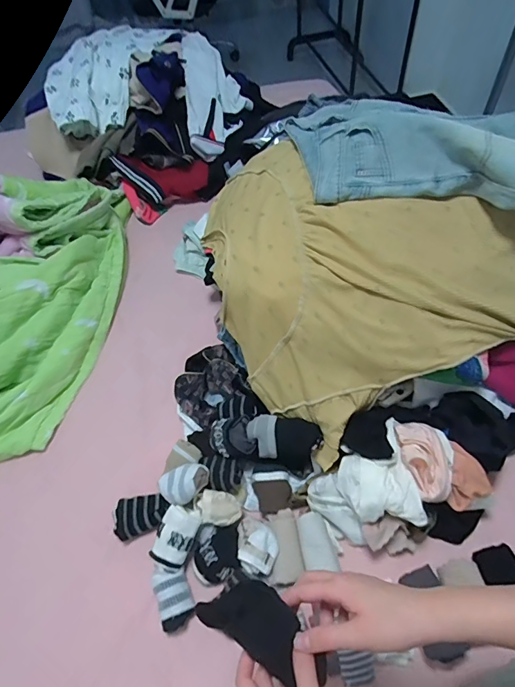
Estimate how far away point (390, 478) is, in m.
0.62
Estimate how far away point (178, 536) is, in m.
0.65
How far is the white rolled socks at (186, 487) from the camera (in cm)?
68.3
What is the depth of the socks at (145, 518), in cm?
73.0
